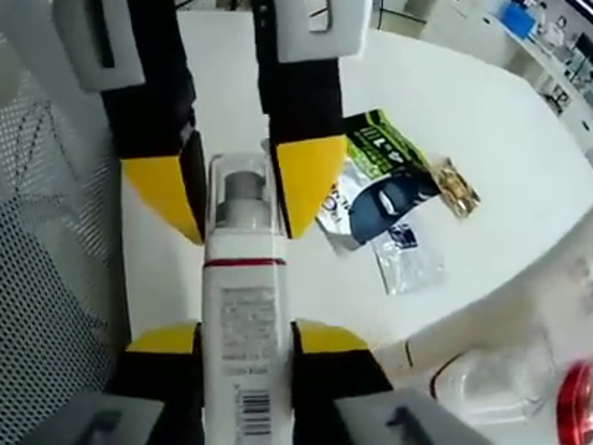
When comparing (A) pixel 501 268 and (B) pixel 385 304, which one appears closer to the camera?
(B) pixel 385 304

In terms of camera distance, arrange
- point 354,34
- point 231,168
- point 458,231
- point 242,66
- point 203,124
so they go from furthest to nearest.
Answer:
point 242,66 → point 458,231 → point 203,124 → point 231,168 → point 354,34

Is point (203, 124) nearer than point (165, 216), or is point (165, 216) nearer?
point (165, 216)

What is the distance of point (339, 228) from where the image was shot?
0.23 m

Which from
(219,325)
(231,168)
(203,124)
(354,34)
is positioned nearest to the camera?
(354,34)

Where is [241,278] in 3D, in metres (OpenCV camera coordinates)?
(-0.017, 0.018, 0.095)

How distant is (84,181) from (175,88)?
16.5 centimetres

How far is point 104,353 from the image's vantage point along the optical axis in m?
0.14

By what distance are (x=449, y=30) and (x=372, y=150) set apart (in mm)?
2779

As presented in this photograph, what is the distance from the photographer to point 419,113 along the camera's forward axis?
35.5 cm

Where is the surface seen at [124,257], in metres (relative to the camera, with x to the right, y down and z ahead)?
(-0.106, 0.025, 0.170)

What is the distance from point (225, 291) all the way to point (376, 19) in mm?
3130

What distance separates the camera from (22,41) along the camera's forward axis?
0.366 feet

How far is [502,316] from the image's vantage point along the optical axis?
10.3 cm

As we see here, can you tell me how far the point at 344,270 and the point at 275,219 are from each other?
11.7cm

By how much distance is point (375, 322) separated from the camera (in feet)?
0.65

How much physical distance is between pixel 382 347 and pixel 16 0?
1.092ft

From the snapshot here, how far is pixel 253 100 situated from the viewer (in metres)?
0.28

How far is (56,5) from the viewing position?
0.156 ft

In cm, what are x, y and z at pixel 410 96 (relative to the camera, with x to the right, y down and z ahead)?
(15.8, -16.3, 37.2)

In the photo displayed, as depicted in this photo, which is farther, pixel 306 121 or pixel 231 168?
pixel 231 168

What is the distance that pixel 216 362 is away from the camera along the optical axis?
83mm

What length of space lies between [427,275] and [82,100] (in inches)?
12.20
